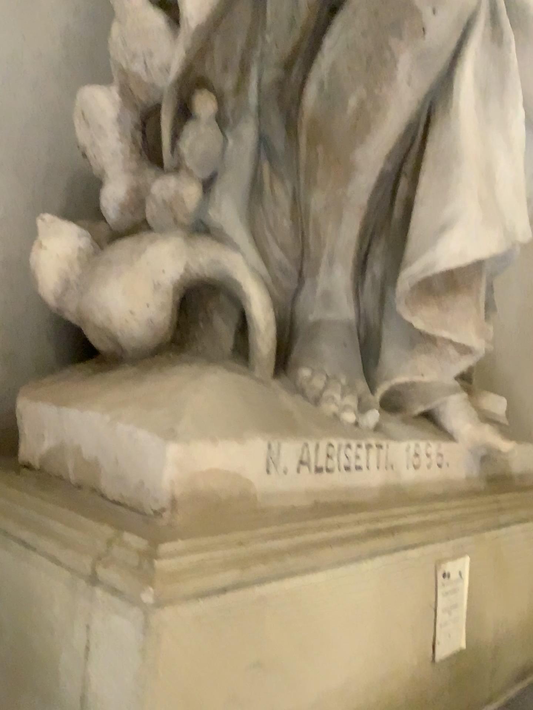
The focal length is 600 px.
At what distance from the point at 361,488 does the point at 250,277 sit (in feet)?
1.71

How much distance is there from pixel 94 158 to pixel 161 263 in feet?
1.03

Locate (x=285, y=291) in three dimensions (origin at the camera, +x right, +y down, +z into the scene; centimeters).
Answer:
(5, -16, 159)

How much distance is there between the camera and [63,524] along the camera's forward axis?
3.08 feet

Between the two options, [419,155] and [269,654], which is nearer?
[269,654]

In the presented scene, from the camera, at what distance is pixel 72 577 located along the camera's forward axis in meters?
0.88

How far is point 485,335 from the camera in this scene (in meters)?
1.36

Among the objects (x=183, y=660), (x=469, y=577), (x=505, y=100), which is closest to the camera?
(x=183, y=660)

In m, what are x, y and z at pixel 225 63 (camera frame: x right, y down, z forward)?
(-0.10, -0.64, 1.33)

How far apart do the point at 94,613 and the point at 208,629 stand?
16 centimetres

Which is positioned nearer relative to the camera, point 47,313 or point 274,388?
point 274,388

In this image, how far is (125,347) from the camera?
135cm

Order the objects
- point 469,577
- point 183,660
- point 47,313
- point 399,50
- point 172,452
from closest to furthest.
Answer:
point 183,660 → point 172,452 → point 399,50 → point 469,577 → point 47,313

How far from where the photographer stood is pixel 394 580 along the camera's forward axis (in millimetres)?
1177

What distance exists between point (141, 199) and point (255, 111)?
0.32 m

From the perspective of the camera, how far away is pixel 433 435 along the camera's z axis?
1.50 m

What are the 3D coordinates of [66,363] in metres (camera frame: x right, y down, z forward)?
(-0.61, 0.03, 1.79)

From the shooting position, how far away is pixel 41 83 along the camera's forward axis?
173 cm

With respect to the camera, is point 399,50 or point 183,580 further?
point 399,50

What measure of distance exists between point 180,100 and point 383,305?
0.65m

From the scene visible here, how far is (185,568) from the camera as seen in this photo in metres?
0.81

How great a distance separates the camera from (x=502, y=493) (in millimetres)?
1629

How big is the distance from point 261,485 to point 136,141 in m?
0.84
